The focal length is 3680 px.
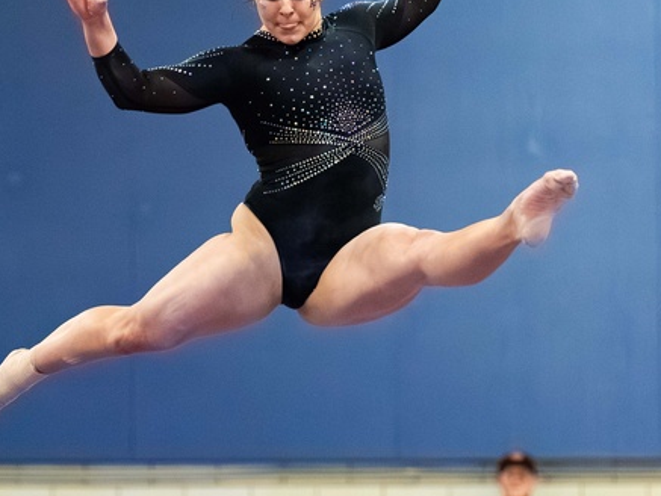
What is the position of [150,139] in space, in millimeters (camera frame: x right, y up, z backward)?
(-959, 576, -19588)

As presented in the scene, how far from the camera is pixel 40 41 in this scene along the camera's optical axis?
19.8 meters

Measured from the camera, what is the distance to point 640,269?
19.7 m

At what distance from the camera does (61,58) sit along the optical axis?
19753 millimetres

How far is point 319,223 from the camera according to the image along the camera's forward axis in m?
10.6

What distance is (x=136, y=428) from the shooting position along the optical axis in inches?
769

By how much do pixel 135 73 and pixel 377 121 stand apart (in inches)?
30.1

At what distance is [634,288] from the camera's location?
19.7 m

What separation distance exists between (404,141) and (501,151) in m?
0.52

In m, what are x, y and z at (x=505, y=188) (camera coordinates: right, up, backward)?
(0.93, 0.32, -19.61)

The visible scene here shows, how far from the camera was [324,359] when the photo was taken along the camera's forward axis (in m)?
19.5

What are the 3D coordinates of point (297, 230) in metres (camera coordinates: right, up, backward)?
(-0.10, 0.05, -10.59)

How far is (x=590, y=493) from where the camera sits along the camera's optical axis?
1949cm

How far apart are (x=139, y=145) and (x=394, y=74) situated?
1.41 meters

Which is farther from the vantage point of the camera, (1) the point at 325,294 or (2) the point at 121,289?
(2) the point at 121,289

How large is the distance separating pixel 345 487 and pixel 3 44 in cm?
300

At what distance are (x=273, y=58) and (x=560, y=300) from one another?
30.4 ft

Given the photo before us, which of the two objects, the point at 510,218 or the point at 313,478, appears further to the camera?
the point at 313,478

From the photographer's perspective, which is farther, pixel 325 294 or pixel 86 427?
pixel 86 427

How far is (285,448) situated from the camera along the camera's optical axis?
1953 centimetres

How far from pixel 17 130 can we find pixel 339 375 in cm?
216
